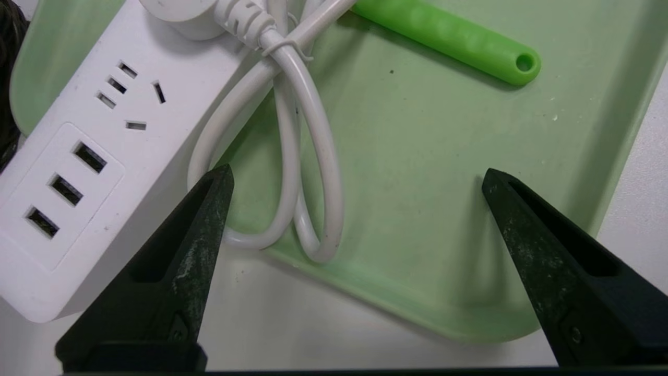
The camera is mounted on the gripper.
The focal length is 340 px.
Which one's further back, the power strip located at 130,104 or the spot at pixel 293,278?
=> I think the spot at pixel 293,278.
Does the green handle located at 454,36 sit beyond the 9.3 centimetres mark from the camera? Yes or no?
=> yes
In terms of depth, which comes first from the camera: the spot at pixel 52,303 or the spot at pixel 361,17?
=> Should be the spot at pixel 52,303.
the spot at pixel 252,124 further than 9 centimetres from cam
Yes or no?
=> yes
